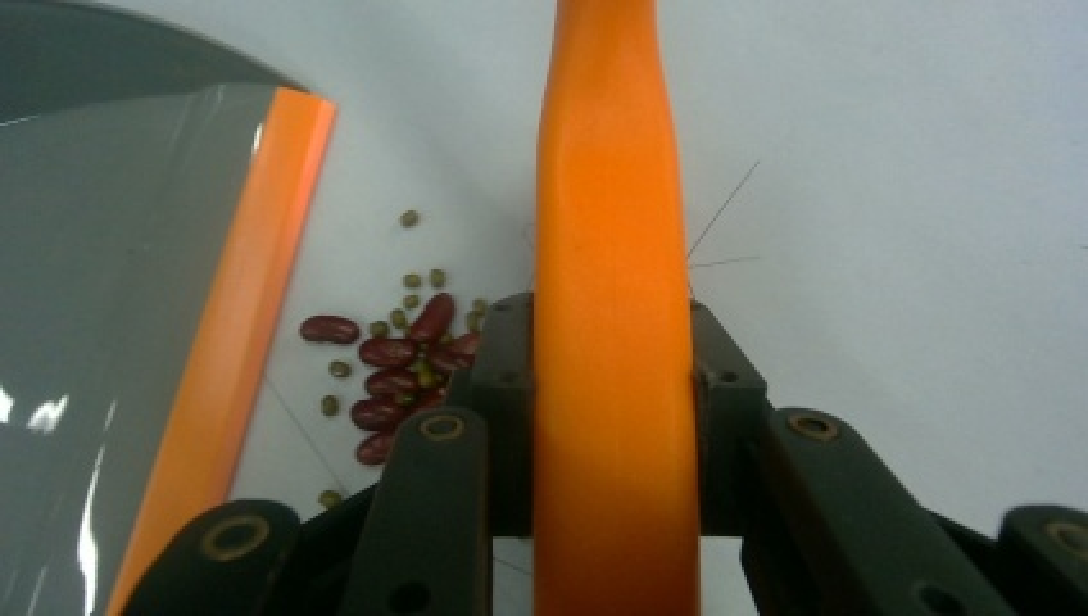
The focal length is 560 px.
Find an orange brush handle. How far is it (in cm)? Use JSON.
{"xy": [614, 445], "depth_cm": 7.5}
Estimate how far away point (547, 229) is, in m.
0.09
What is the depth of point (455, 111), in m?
0.17
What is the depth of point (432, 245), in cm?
16.1
